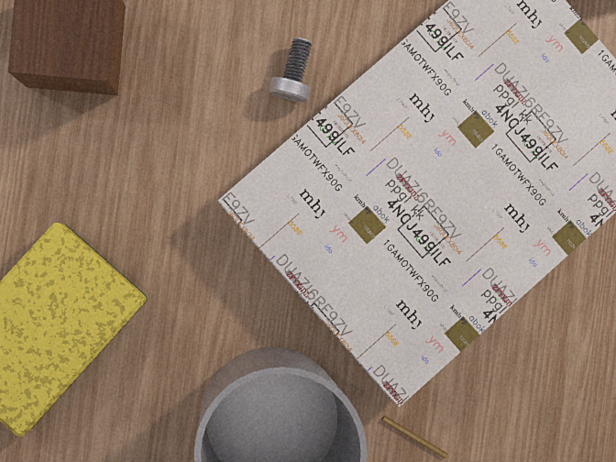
camera to the bolt near x=293, y=73 distance pls
Report lengths in inches. Roughly is fine. about 24 inches
What distance separates the sponge near x=39, y=328 from the camera in inches? Roughly is fine. about 23 inches
Give the depth of the surface at x=397, y=72 relative to the camera. Report lengths in inches. Roughly is fine. about 23 inches
At what distance from the camera does the surface at x=214, y=24 appear in inches? Roughly is fine. about 24 inches
Estimate how far from the lens the surface at x=327, y=410 is. Report lengths in inches. Roughly is fine. about 24 inches
How far into the scene is the surface at x=309, y=397, counting from the camera in inches? Roughly is fine. about 24 inches
